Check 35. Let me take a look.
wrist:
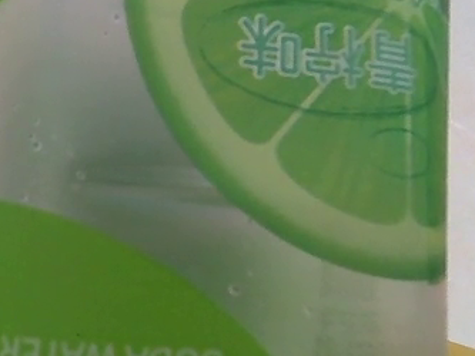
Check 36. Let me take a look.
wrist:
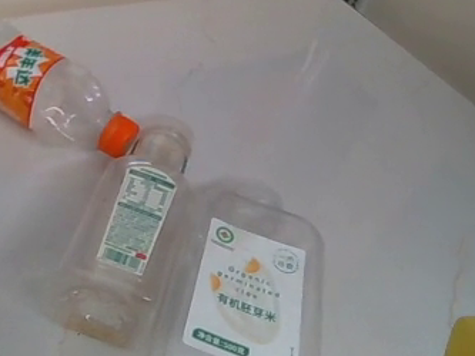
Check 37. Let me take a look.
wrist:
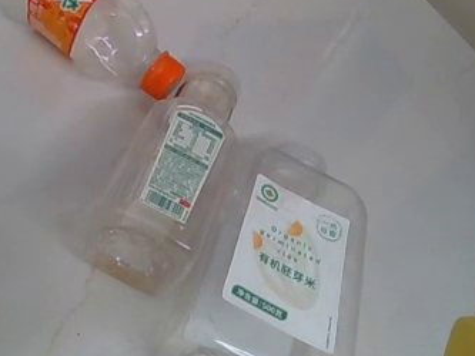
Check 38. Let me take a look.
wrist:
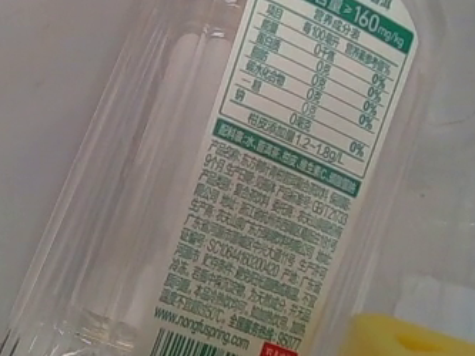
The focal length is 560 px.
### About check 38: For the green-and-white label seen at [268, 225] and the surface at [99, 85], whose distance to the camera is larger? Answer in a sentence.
The farther one is the surface at [99, 85].

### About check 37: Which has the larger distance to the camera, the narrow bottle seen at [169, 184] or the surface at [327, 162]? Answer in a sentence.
The surface at [327, 162] is deeper.

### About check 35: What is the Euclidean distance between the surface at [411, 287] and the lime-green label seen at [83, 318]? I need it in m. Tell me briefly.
Approximately 0.031 metres.

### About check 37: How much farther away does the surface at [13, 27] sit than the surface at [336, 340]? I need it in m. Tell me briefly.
0.097 metres, approximately.

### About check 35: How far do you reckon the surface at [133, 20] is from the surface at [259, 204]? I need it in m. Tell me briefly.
Just about 0.021 metres.

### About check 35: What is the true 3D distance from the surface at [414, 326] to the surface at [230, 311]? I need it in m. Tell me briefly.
approx 0.018 metres

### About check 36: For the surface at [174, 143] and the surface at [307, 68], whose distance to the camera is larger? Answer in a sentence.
That's the surface at [307, 68].

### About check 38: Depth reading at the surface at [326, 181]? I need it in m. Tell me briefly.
0.092 metres, roughly.

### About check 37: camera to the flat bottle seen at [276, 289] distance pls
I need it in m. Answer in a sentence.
The camera is 0.287 metres from the flat bottle seen at [276, 289].

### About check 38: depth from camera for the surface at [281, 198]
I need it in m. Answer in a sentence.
Its depth is about 0.090 metres.

